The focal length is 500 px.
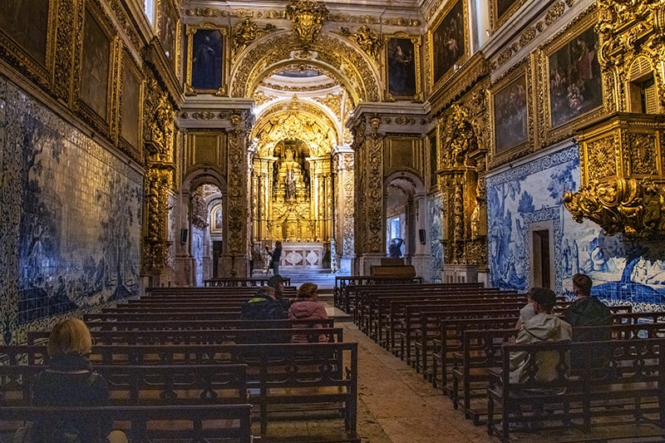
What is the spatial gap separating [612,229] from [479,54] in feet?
26.8

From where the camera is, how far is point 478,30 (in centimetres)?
1484

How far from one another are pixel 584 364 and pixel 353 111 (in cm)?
1699

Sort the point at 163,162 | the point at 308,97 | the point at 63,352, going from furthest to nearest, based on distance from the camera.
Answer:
the point at 308,97 > the point at 163,162 > the point at 63,352

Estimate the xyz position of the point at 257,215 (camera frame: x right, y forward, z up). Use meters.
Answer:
(-4.49, 29.97, 0.35)

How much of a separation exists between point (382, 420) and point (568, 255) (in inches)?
268

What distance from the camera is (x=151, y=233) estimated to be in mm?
13484

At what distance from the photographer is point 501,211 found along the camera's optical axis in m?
13.2

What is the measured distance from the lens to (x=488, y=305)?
832cm

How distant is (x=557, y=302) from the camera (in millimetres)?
8336

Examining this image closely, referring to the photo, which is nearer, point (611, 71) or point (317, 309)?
point (317, 309)

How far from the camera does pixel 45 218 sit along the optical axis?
6.73m

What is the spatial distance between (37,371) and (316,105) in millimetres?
25400

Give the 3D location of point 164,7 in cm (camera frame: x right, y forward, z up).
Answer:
(-514, 1536, 653)

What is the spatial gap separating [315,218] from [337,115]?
21.6 ft

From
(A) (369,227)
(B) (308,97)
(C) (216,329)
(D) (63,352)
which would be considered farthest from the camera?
(B) (308,97)

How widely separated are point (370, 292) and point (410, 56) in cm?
1168

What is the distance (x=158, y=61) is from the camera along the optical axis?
1377 cm

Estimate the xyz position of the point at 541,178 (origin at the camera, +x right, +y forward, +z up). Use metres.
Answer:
(4.62, 11.12, 0.96)

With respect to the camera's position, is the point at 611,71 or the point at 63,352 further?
the point at 611,71

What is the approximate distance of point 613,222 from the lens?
7477mm

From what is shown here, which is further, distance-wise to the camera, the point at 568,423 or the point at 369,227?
the point at 369,227

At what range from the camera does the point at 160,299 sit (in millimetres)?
9719
